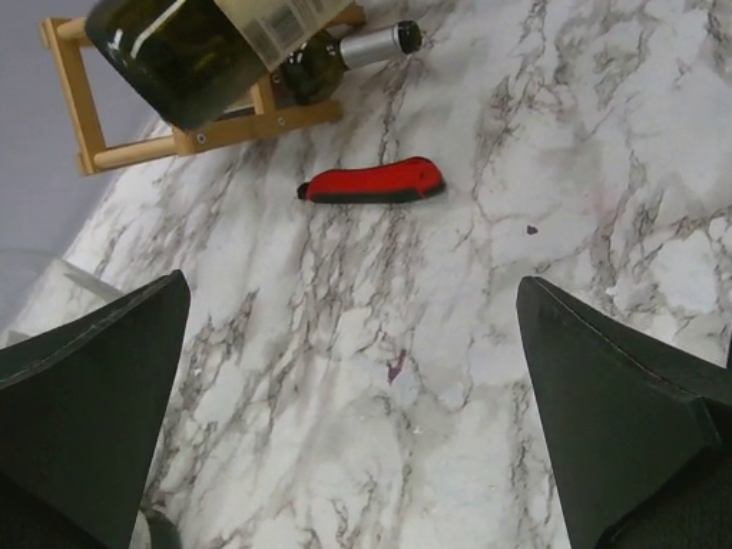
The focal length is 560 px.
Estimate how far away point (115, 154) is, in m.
0.45
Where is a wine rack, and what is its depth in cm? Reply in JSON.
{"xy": [252, 119], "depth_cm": 46.8}
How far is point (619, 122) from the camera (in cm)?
44.8
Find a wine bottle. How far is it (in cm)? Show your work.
Pixel: (312, 72)
Endpoints: (284, 85), (407, 21)
Apparent size = √((407 − 284)² + (85 − 21)²) = 139 px
Physical size ≈ 12.8 cm
Distance from the camera = focal length × physical size / apparent size = 560 × 12.8 / 139 = 51.6 cm
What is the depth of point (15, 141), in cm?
65.9
